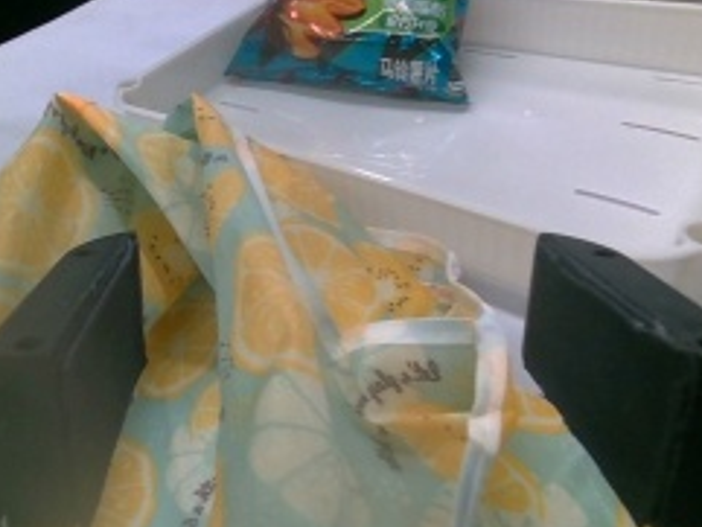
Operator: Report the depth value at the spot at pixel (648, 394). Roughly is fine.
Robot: roughly 8 centimeters
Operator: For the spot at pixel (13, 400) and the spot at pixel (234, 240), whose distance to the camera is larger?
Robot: the spot at pixel (234, 240)
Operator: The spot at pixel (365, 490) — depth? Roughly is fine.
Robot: roughly 15 centimeters
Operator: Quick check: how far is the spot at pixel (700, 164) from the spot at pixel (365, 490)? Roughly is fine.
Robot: roughly 25 centimeters
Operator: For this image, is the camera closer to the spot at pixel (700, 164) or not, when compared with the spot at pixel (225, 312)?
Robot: no
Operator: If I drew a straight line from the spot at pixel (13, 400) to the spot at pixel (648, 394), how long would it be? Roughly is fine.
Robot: roughly 7 centimeters
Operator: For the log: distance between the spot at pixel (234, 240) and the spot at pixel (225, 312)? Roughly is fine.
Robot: roughly 2 centimeters
